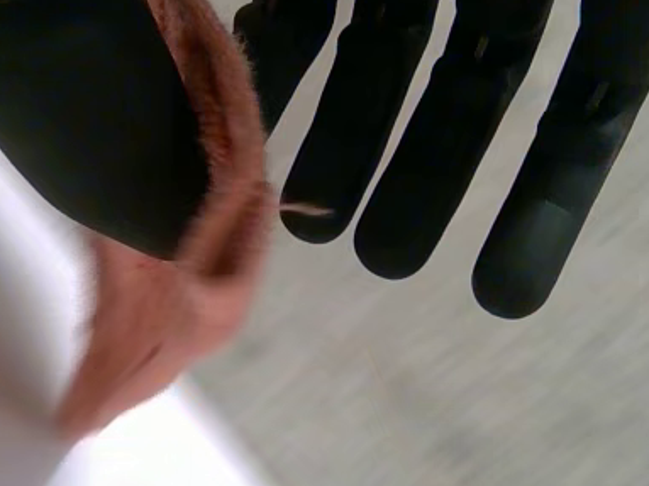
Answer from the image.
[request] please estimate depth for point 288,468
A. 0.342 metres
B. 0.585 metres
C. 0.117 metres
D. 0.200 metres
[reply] B
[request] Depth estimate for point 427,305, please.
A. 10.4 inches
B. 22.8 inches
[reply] B
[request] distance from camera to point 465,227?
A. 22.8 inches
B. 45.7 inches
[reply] A
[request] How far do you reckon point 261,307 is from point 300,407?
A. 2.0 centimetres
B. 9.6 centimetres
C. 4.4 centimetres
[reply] B
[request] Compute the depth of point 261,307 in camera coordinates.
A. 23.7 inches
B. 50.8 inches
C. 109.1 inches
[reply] A
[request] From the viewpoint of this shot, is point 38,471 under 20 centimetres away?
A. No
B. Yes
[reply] A
